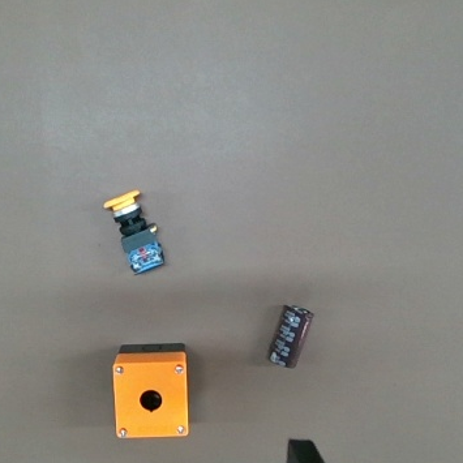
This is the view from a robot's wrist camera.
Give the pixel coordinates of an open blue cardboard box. I don't see any open blue cardboard box in this image.
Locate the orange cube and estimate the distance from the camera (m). 150,393, 0.51 m
